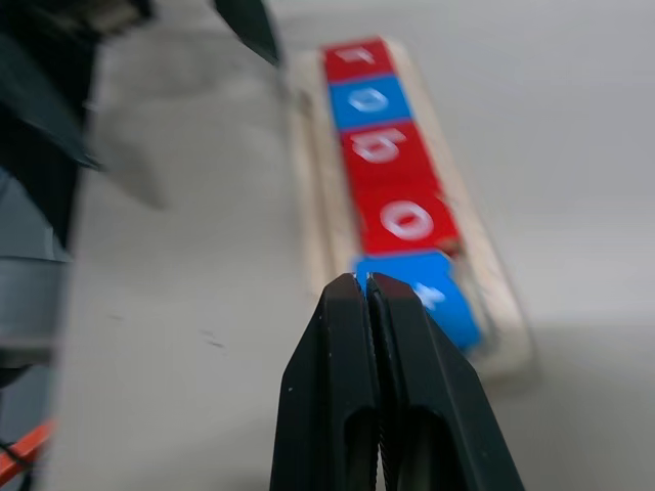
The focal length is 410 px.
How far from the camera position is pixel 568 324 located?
0.368 ft

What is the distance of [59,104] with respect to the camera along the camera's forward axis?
124 mm

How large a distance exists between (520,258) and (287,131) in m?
0.106

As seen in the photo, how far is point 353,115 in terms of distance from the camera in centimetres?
16.3

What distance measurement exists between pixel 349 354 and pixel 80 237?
14.2 cm

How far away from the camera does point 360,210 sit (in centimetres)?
13.7

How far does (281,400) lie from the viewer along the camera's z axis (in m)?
0.062

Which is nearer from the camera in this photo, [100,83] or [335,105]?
[335,105]

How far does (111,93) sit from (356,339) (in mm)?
210

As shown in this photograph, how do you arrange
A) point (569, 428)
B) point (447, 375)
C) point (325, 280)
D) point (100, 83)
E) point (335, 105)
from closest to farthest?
point (447, 375) → point (569, 428) → point (325, 280) → point (335, 105) → point (100, 83)

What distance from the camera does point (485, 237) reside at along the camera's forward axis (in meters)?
0.129

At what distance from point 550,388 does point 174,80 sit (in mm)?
212

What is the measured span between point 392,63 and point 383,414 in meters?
0.160

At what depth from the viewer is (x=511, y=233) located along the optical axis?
0.130 m

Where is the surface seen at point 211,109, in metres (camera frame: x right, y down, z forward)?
(-0.053, -0.065, 0.191)

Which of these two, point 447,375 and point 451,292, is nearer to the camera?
point 447,375

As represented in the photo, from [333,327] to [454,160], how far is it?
103mm

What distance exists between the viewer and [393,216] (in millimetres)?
134

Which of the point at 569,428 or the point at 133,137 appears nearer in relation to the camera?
the point at 569,428

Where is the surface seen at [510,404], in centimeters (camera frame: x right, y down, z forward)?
(4.8, 4.1, 10.4)

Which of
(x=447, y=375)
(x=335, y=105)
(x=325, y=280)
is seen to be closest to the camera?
(x=447, y=375)

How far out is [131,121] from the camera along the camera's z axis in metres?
0.197

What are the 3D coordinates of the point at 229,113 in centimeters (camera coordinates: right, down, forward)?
(-4.4, -6.2, 18.8)
